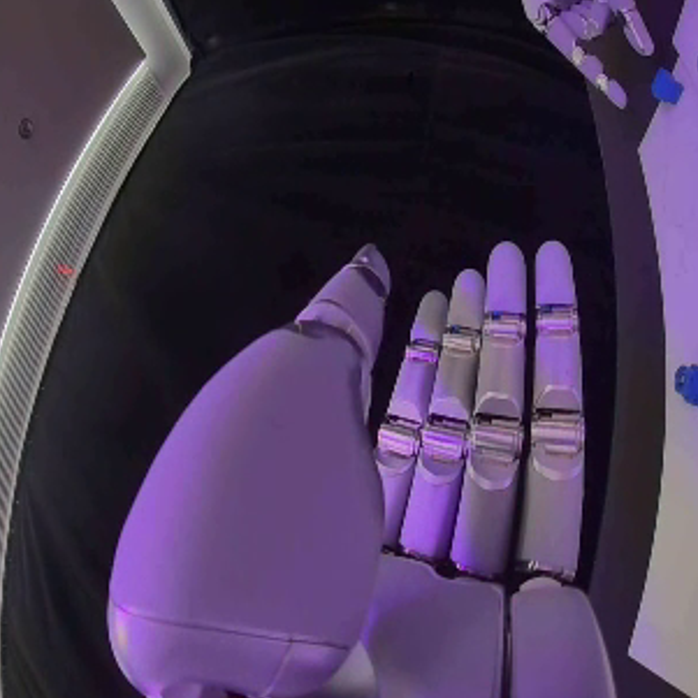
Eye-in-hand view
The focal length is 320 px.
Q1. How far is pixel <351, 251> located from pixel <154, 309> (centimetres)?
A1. My estimate is 55.7 centimetres.

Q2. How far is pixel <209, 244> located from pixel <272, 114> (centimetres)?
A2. My estimate is 41.0 centimetres.

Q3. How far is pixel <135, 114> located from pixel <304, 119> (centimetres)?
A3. My estimate is 82.6 centimetres.

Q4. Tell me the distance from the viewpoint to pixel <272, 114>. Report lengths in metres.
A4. About 0.896 metres.

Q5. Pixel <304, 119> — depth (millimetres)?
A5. Close to 855 millimetres.

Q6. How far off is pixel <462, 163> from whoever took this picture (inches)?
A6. Close to 27.4 inches.

